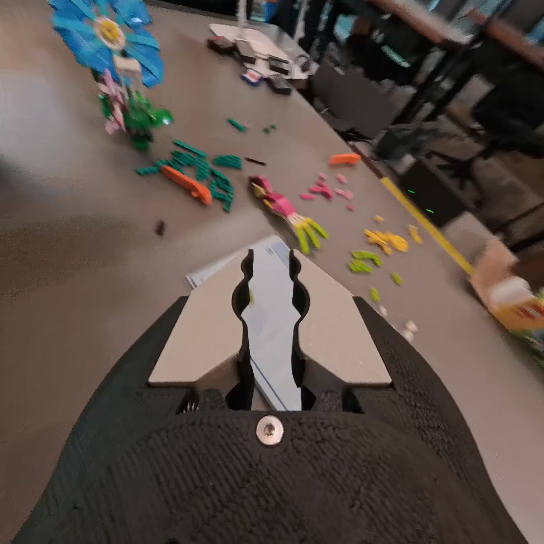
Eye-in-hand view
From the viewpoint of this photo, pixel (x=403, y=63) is 1.82 metres away.
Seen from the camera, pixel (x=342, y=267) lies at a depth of 0.31 metres.
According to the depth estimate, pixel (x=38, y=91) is 0.30 metres from the camera.
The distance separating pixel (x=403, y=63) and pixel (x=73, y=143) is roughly 2.51 metres.
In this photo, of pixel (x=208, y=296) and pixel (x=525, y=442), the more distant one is pixel (x=525, y=442).
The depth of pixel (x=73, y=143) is 0.28 metres.
